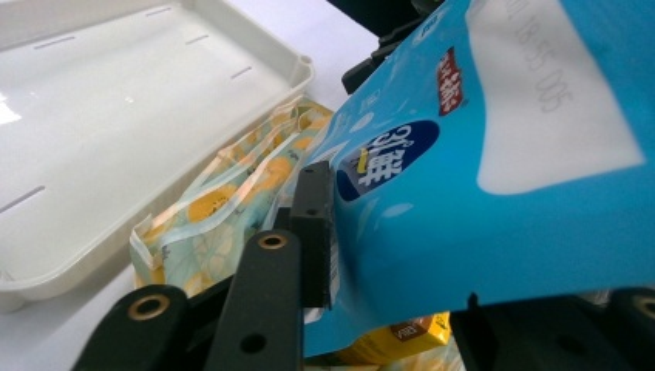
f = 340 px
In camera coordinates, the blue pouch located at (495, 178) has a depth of 61 millimeters.
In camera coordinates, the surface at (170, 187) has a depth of 229 millimeters.
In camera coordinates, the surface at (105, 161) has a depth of 255 millimeters.
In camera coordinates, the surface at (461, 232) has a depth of 61 millimeters.
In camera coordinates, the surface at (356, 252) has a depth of 84 millimeters.
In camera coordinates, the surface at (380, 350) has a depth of 189 millimeters.
